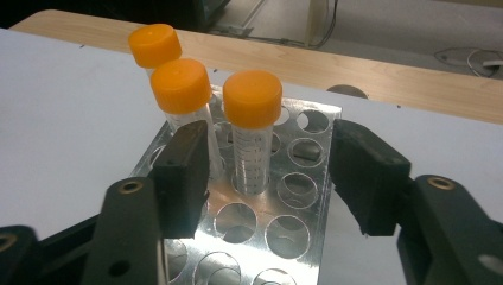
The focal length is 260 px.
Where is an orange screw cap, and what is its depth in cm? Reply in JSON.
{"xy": [154, 44], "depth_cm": 10.7}
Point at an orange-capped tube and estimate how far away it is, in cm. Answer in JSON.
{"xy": [252, 86], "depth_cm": 8.9}
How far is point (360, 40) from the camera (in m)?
1.545
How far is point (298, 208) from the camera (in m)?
0.118
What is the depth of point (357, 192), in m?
0.080
